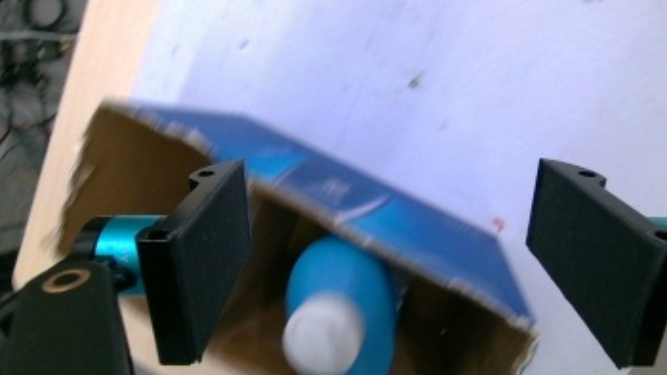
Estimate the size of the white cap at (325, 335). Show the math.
Actual span ≈ 3.7 cm
Endpoints: (295, 370), (353, 304)
Apparent span = √((353 - 295)² + (370 - 304)²) = 88 px
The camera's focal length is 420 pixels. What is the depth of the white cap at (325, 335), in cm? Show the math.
Distance from the camera = focal length × actual span / apparent span = 420 × 3.7 / 88 = 17.7 cm
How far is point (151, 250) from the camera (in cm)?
6.8
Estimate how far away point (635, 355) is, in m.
0.074
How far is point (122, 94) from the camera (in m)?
0.396
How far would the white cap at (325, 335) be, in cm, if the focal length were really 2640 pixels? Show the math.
Distance from the camera = focal length × actual span / apparent span = 2640 × 3.7 / 88 = 111.0 cm
